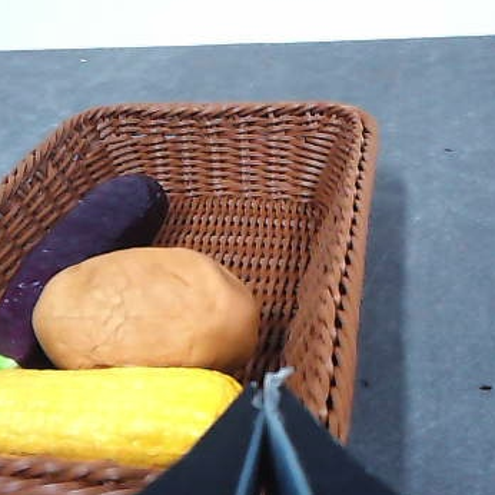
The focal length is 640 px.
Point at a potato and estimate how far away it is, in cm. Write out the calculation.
Position in the image: (133, 306)
Edge pixels: (36, 306), (259, 310)
Span in the image = √((259 − 36)² + (310 − 306)²) = 223 px
Physical span ≈ 8.8 cm
Distance from the camera = focal length × physical span / span in the image = 640 × 8.8 / 223 = 25.3 cm
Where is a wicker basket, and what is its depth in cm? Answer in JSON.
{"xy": [266, 180], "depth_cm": 40.7}
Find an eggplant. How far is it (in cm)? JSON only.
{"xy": [120, 213], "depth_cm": 33.4}
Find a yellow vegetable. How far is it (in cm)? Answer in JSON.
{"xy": [133, 417], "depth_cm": 21.4}
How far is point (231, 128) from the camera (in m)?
0.40
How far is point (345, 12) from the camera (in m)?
0.69
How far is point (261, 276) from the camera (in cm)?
34.6
